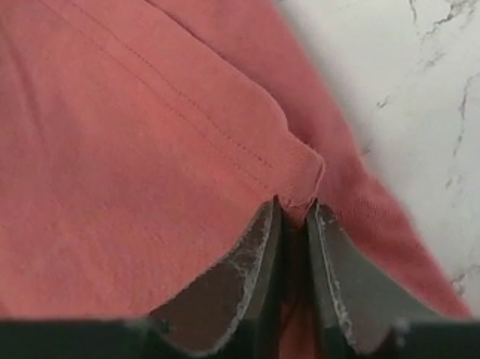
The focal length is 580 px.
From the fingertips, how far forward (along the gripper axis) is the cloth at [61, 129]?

42 mm.

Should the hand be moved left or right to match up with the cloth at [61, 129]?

Left.

